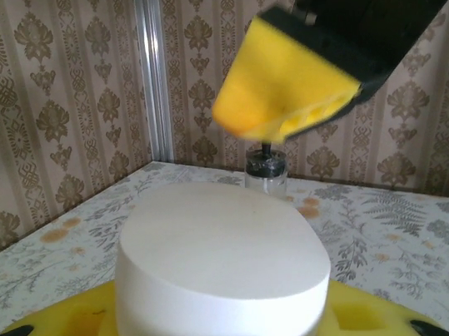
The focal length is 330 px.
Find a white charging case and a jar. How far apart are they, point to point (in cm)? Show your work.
White charging case: pixel (223, 268), depth ≈ 4.9 cm
Jar: pixel (266, 168), depth ≈ 47.0 cm
Offset across the image ≈ 7.5 cm
Depth offset = 47.0 - 4.9 = 42.1 cm
Straight-line distance = √(offset across the image² + depth offset²) = √(7.5² + 42.1²) = 42.8 cm
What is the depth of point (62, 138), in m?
0.578
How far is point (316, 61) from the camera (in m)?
0.139
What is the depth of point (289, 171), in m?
0.738
